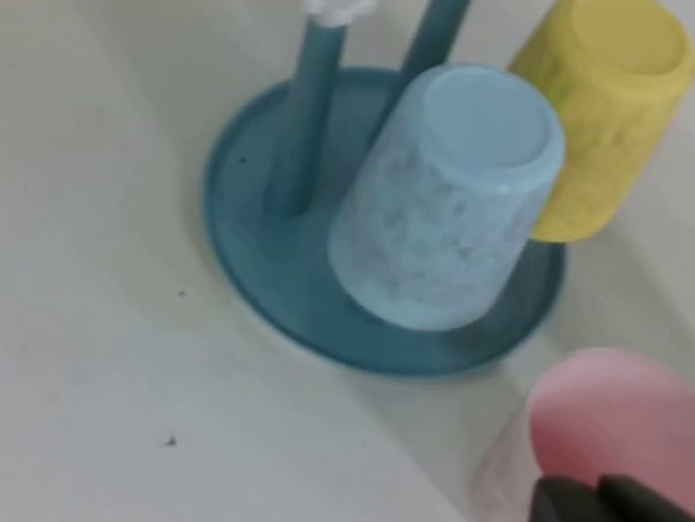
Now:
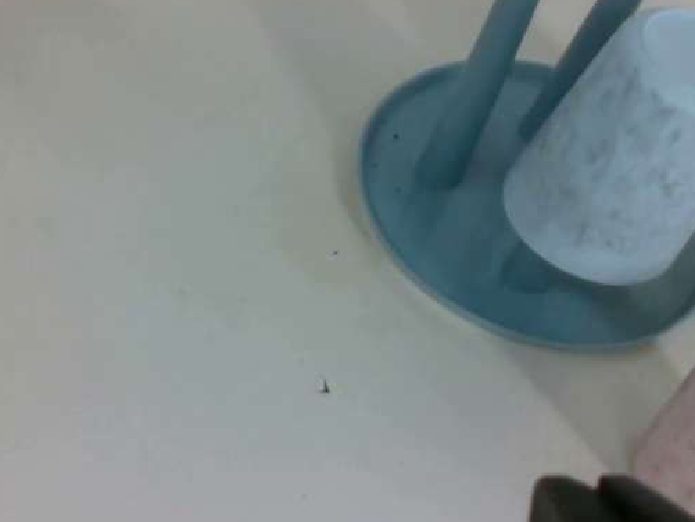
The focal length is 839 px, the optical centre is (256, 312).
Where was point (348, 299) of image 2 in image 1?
[193, 346]
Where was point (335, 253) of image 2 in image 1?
[179, 297]
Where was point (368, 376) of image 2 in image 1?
[212, 429]
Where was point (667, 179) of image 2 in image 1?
[462, 245]
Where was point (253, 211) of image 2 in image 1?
[94, 259]
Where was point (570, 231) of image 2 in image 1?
[384, 287]
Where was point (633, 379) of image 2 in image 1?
[477, 403]
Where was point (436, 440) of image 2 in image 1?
[279, 490]
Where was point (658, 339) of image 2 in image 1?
[502, 362]
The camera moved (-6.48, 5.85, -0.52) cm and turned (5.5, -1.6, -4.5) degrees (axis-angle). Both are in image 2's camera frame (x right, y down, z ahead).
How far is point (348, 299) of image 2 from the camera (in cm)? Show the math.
Match in image 1: (193, 346)
Lens distortion: small
Without the rotation = (193, 346) rotated by (-5.5, 1.6, 4.5) degrees = (210, 423)
Shift in x = 210 - 348 = -138 px
Pixels from centre = 210 - 256 = -46 px
Depth = (focal length · move right - pixels from centre · move ahead) / shift = (839 · (-6.48) - (-46) · (-0.52)) / (-138) = (-5436.72 - 23.92) / (-138) = -5460.64 / (-138) = 39.6 cm
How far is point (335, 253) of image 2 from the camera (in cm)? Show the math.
Match in image 1: (179, 297)
Lens distortion: small
Without the rotation = (179, 297) rotated by (-5.5, 1.6, 4.5) degrees = (201, 372)
Shift in x = 201 - 335 = -134 px
Pixels from centre = 201 - 256 = -55 px
Depth = (focal length · move right - pixels from centre · move ahead) / shift = (839 · (-6.48) - (-55) · (-0.52)) / (-134) = (-5436.72 - 28.6) / (-134) = -5465.32 / (-134) = 40.8 cm
